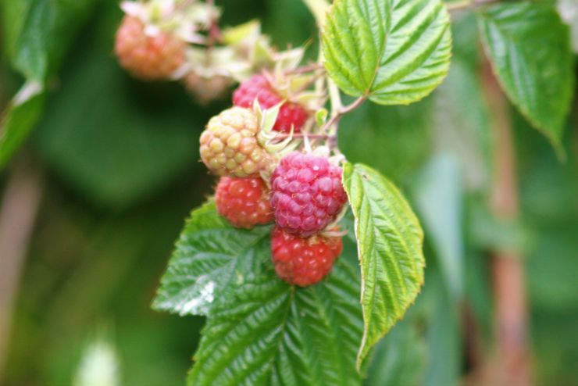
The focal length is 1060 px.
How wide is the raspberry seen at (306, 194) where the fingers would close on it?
1.5 cm
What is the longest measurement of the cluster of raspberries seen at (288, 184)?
4.2 cm
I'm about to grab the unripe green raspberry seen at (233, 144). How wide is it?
1.4 cm
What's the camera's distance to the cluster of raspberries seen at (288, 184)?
21.8 cm
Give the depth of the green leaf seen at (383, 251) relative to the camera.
21.9 cm
